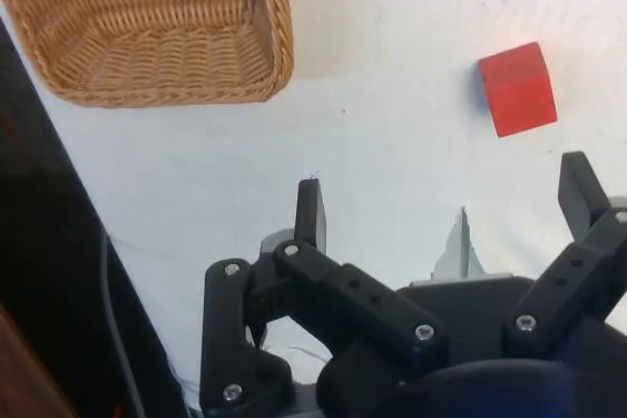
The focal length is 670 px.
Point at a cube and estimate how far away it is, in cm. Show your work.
Position in the image: (519, 89)
Edge pixels: (505, 50), (529, 129)
Span in the image = sqrt((529 - 505)^2 + (129 - 50)^2) = 83 px
True span: about 6.9 cm
Distance = focal length * true span / span in the image = 670 * 6.9 / 83 = 55.7 cm
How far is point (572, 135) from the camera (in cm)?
62.9
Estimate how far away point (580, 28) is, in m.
0.554
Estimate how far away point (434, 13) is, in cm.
54.6
